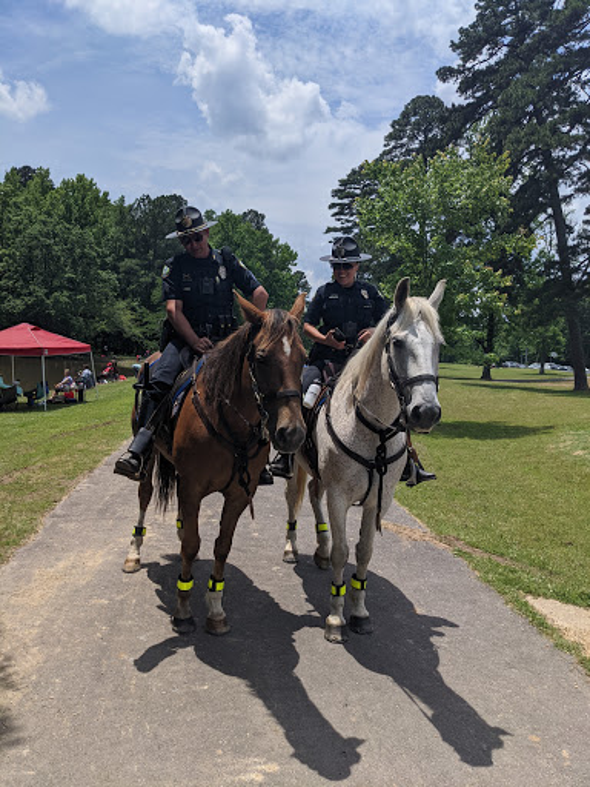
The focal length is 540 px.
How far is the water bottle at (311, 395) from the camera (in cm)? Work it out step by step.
Endpoints: (319, 382), (306, 408)
Actual span ≈ 30.3 cm
Span in pixels = √((319 − 306)² + (408 − 382)²) = 29 px
Depth = focal length × actual span / span in pixels = 540 × 30.3 / 29 = 564.2 cm
